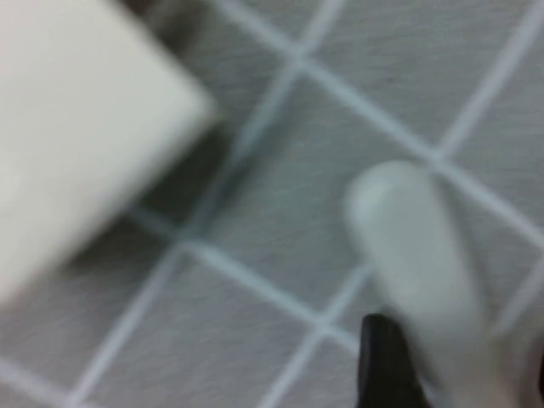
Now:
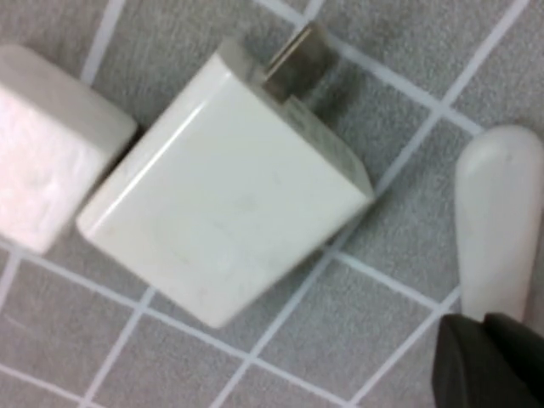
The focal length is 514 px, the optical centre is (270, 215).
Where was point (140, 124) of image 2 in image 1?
out of view
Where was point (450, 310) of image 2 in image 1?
[331, 325]
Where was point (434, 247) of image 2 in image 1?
[307, 237]
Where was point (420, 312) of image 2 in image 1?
[297, 330]
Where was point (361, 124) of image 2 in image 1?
[212, 69]
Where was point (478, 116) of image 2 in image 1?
[344, 71]
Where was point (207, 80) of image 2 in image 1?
out of view
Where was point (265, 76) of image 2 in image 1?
out of view
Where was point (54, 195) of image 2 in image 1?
out of view
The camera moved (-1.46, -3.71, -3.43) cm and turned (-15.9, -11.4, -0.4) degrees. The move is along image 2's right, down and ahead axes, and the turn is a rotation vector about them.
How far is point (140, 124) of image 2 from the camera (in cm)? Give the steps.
Same point in image 1: out of view, so can't triangulate
Estimated depth: about 13.4 cm
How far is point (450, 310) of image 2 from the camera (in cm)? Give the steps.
Same point in image 1: (331, 325)
Lens distortion: small
With the camera's turn undone = (331, 325) rotated by (15.9, 11.4, 0.4) degrees = (437, 183)
Parallax in y = 183 - 310 = -127 px
Pixels from centre = 183 - 215 = -32 px
Depth = (focal length * move down - pixels from centre * move ahead) / parallax = (514 * (-3.71) - (-32) * (-3.43)) / (-127) = (-1906.94 - 109.76) / (-127) = -2016.7 / (-127) = 15.9 cm
